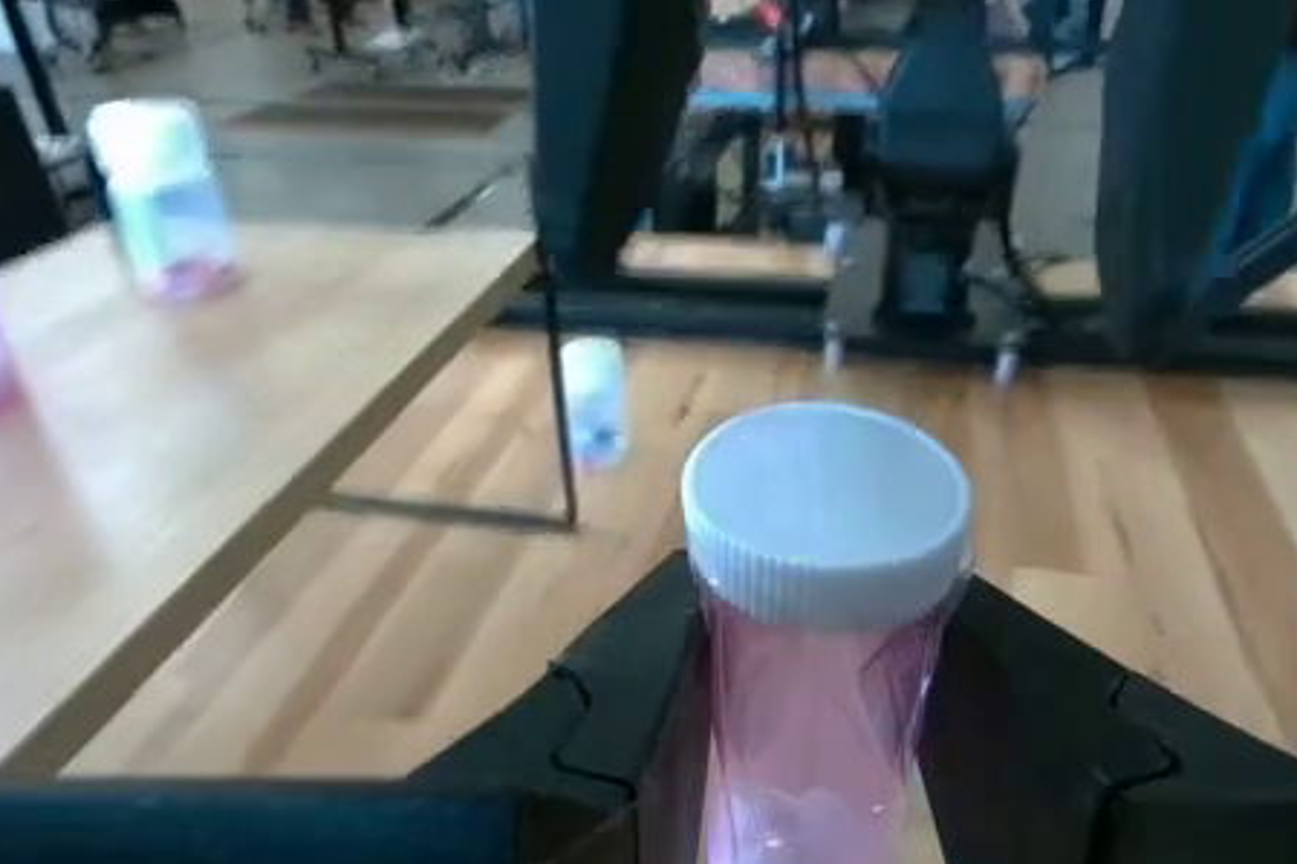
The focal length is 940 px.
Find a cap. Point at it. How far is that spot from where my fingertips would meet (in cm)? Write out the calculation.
Where the fingertips would meet: at (823, 599), depth ~ 11.0 cm
Cap: at (824, 495), depth ~ 8.8 cm
Forward = object depth - fingertip depth = 8.8 - 11.0 = -2.2 cm
Right of the fingertips ~ -0.2 cm
Down from the fingertips ~ -1.3 cm
Total distance = sqrt(forward**2 + right**2 + down**2) = sqrt((-2.2)**2 + (-0.2)**2 + (-1.3)**2) = 2.6 cm
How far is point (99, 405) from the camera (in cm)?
26.8
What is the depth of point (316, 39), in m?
5.26
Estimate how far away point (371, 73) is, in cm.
509.6
